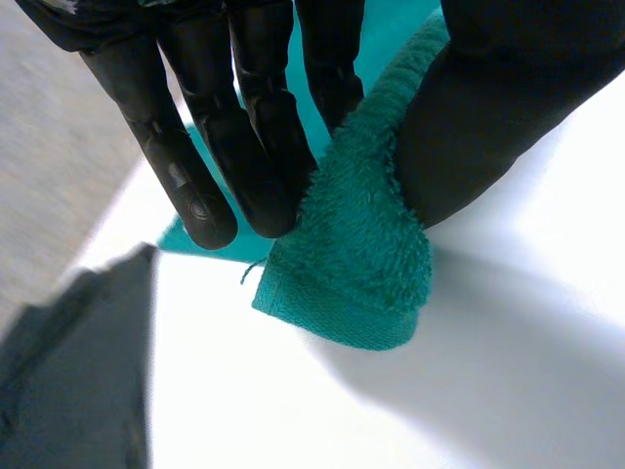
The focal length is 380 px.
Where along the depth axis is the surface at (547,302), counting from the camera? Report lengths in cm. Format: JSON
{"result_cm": 15.0}
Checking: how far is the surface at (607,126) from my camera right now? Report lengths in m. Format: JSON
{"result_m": 0.169}
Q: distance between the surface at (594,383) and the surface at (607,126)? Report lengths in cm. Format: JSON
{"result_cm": 11.2}
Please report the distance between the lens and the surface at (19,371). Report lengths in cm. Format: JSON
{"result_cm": 34.0}
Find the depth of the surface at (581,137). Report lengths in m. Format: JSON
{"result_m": 0.173}
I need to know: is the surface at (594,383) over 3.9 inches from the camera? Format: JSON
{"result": true}
